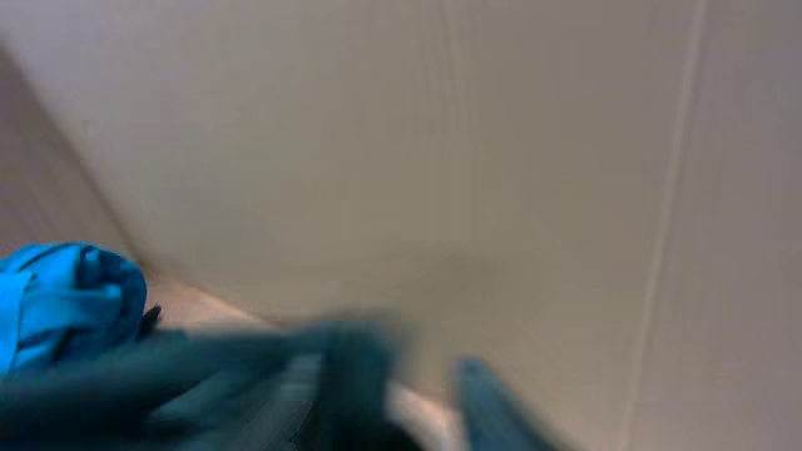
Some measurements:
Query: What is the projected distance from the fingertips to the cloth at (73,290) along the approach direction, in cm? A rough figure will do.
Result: 24 centimeters
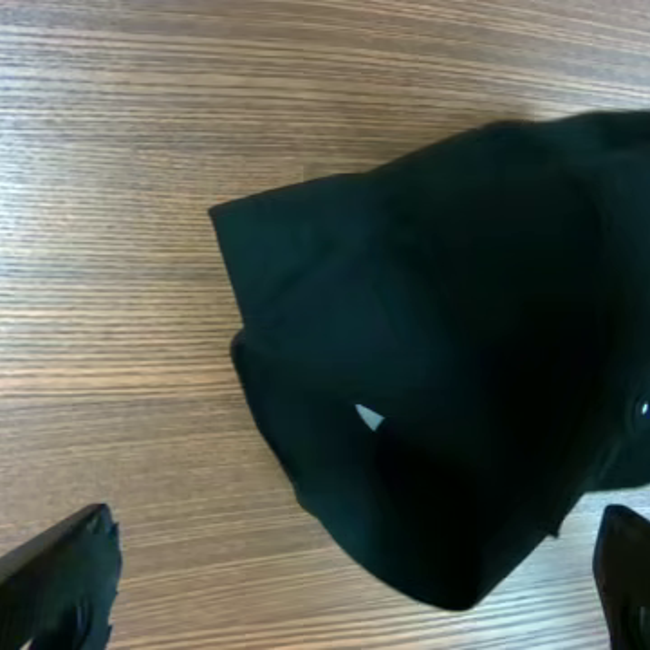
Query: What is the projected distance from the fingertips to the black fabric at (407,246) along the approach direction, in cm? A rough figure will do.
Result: 17 centimeters
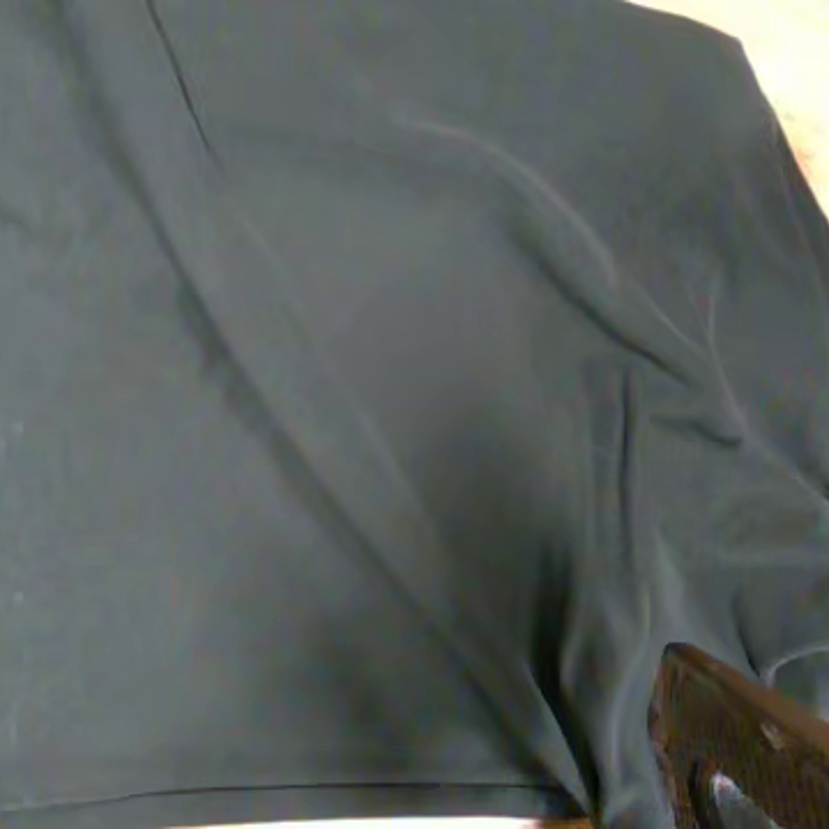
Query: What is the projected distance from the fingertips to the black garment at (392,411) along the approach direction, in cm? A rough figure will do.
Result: 22 centimeters
